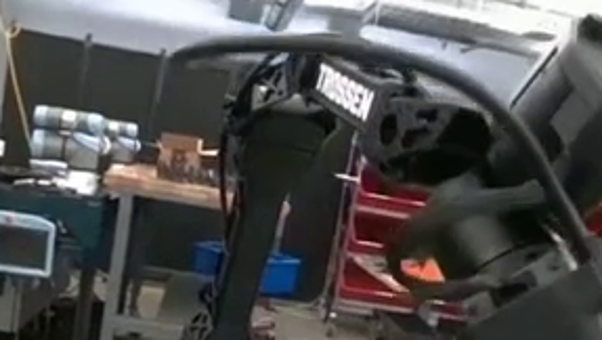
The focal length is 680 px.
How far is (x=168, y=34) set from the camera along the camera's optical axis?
16.271ft

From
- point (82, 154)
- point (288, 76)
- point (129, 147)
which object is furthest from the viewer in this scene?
point (129, 147)

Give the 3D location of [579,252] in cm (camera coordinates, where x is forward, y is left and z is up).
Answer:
(28.8, -11.8, -3.5)

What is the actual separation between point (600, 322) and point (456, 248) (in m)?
0.079

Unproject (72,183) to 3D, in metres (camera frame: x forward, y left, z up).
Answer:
(2.542, 0.863, -0.054)

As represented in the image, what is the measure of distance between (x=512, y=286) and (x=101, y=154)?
2457 millimetres

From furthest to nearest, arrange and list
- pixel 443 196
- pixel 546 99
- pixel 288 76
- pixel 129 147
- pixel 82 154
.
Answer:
pixel 129 147, pixel 82 154, pixel 288 76, pixel 443 196, pixel 546 99

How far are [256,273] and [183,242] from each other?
274.5cm

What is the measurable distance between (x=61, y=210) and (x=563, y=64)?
2.395m

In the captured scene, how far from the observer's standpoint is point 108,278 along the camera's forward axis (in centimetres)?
263.1

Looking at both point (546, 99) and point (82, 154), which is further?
point (82, 154)

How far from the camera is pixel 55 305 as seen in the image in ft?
9.328

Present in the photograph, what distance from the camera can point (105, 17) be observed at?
193.20 inches

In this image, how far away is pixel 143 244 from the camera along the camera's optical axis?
2792 mm

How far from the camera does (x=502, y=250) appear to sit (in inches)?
12.70

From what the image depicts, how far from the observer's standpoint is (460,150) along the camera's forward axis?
358 millimetres

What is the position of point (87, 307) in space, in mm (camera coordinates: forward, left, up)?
(2627, 851, -546)

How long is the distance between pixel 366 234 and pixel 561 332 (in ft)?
11.439

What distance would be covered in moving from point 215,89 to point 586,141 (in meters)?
3.619

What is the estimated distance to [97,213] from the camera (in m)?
2.502

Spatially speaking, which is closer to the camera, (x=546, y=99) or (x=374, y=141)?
(x=546, y=99)

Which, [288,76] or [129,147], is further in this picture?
[129,147]

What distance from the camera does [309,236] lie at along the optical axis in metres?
3.787
